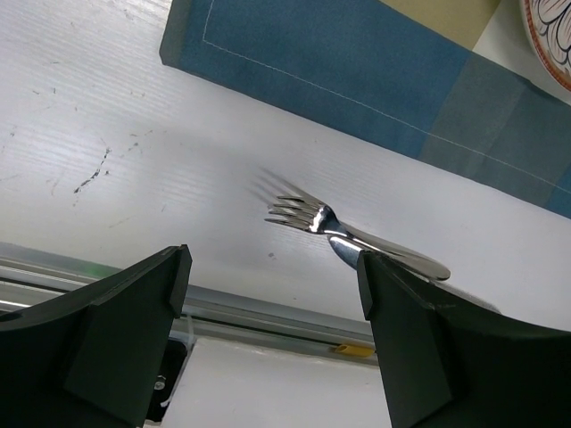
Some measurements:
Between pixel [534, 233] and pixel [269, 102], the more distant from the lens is pixel [534, 233].
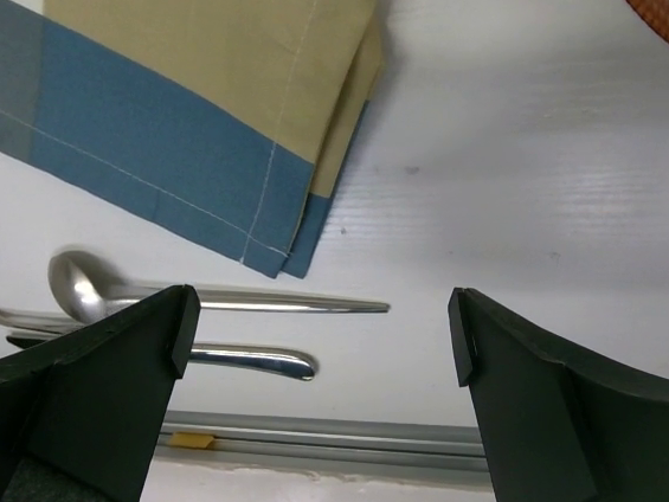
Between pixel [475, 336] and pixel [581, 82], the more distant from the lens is pixel [581, 82].
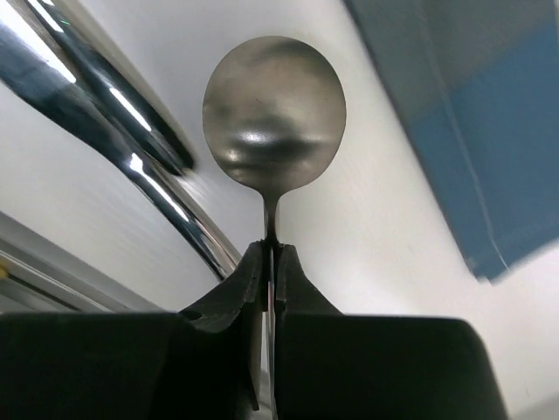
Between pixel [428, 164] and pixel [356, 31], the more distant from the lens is pixel [428, 164].
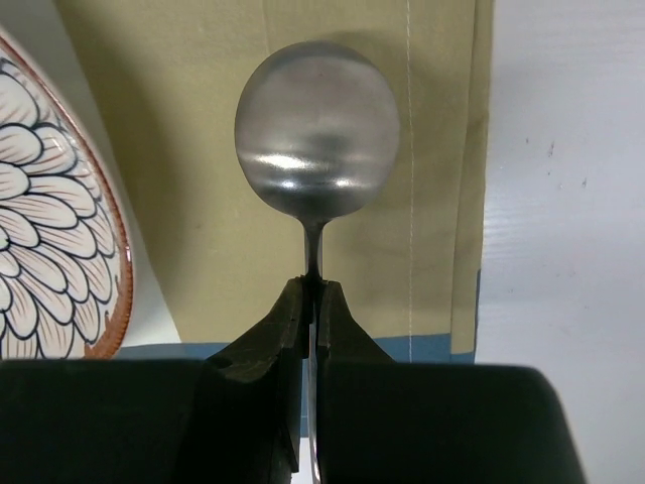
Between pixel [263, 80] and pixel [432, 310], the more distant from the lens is pixel [432, 310].
